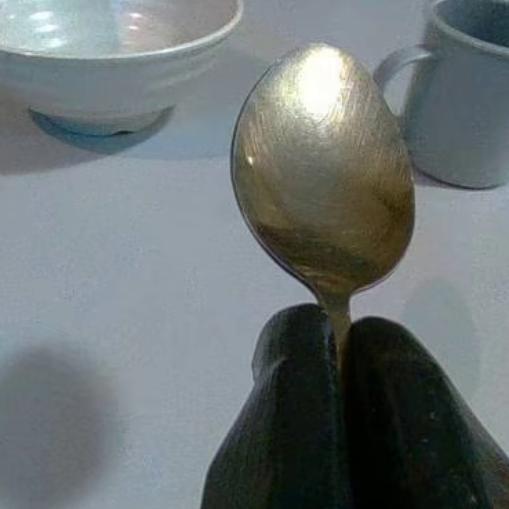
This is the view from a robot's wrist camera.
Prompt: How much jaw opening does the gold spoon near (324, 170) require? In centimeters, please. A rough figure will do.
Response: 5

